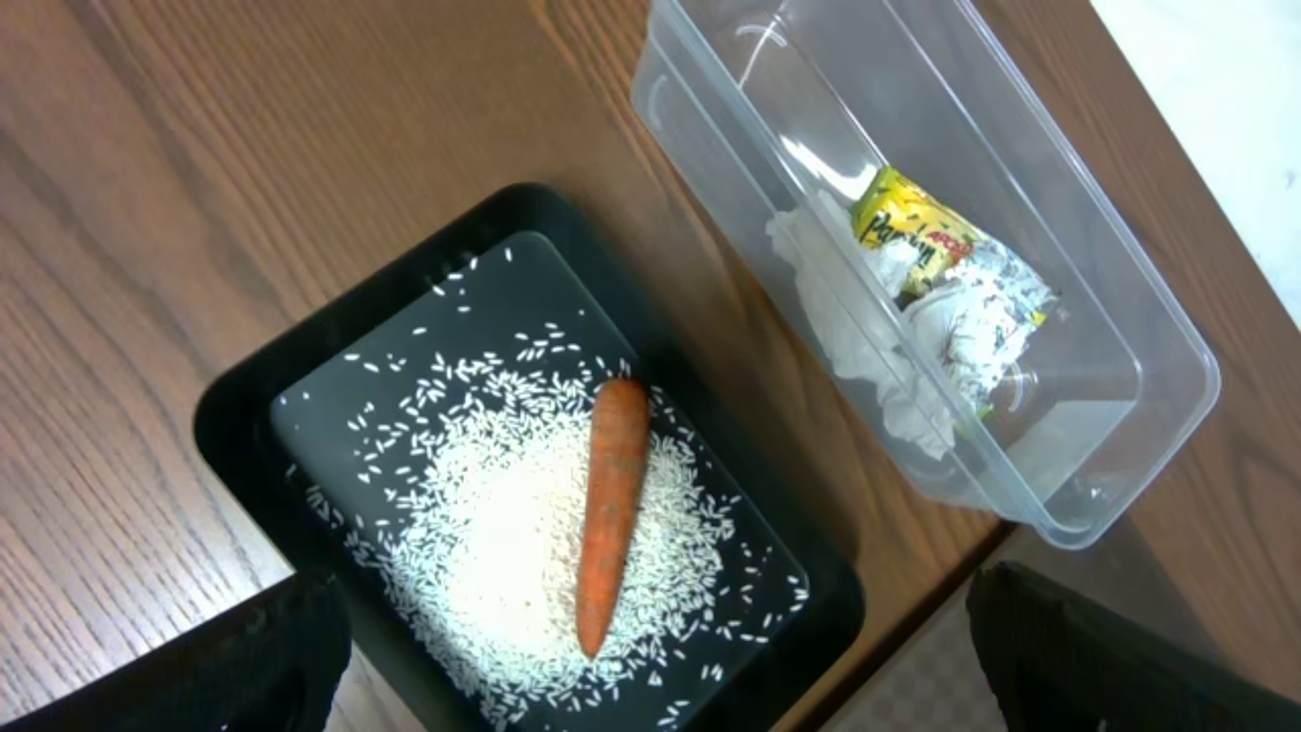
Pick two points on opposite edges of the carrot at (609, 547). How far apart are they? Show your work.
Real size ≈ 12.6 cm
Endpoints: (600, 646), (625, 381)
Size in pixels = √((625 - 600)² + (646 - 381)²) = 266 px
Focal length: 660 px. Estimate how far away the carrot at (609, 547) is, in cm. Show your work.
Depth = focal length × real size / size in pixels = 660 × 12.6 / 266 = 31.3 cm
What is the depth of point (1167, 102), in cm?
45.8
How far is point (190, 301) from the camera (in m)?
0.299
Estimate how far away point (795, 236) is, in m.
0.300
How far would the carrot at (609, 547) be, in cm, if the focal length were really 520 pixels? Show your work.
Depth = focal length × real size / size in pixels = 520 × 12.6 / 266 = 24.6 cm
